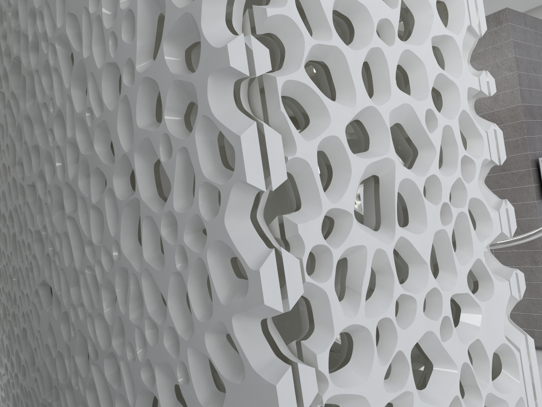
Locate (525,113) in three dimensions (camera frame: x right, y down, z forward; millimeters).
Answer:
(2085, -740, 3847)

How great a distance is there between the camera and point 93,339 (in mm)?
2032

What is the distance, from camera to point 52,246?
2462mm

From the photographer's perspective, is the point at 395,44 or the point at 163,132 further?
the point at 395,44

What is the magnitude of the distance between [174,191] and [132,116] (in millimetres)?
330

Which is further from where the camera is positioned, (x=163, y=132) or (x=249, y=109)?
(x=163, y=132)

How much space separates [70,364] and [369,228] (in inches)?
72.6

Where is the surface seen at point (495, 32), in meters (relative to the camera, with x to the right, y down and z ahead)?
(1.87, -1.42, 3.92)

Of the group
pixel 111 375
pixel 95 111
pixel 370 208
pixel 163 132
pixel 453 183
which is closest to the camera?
pixel 163 132

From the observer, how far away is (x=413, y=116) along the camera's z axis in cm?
148

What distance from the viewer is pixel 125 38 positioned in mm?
1477

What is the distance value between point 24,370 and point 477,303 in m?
3.23

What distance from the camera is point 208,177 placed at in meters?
1.17

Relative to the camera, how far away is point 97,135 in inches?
69.1

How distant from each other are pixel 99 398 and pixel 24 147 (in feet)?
4.82

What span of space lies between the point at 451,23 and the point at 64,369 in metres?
2.55

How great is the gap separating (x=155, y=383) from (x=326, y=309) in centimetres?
73

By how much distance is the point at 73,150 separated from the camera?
6.71ft

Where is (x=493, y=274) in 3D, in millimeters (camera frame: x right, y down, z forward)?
(837, 268, 1765)

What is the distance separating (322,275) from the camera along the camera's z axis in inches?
46.7

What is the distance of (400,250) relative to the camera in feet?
4.66

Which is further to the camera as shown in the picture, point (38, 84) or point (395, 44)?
point (38, 84)

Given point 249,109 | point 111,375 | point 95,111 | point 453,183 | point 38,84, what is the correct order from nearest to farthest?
1. point 249,109
2. point 453,183
3. point 95,111
4. point 111,375
5. point 38,84
